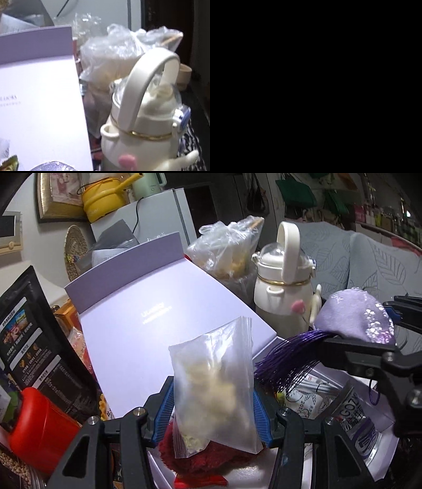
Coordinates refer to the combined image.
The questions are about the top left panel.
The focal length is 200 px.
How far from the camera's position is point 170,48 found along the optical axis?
0.318 meters

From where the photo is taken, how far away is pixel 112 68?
0.996 feet

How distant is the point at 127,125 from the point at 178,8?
365.1cm

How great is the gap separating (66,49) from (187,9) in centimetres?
354.9

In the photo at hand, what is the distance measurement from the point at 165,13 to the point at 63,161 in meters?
3.627

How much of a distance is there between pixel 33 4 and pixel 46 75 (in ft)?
0.753

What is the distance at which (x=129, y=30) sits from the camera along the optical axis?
335mm

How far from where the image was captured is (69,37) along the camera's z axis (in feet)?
1.100

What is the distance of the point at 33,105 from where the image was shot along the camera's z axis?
0.266 m

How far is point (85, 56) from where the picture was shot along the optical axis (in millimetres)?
323

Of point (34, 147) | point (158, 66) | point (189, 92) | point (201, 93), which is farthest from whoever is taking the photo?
point (201, 93)

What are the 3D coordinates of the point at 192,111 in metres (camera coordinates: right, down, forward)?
(0.247, 0.057, 0.508)

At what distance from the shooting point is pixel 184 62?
11.649ft

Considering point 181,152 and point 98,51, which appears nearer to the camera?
point 181,152

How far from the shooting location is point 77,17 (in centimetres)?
60.3

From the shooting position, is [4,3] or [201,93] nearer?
[4,3]

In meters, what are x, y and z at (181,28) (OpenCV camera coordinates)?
(1.421, -1.102, 3.349)
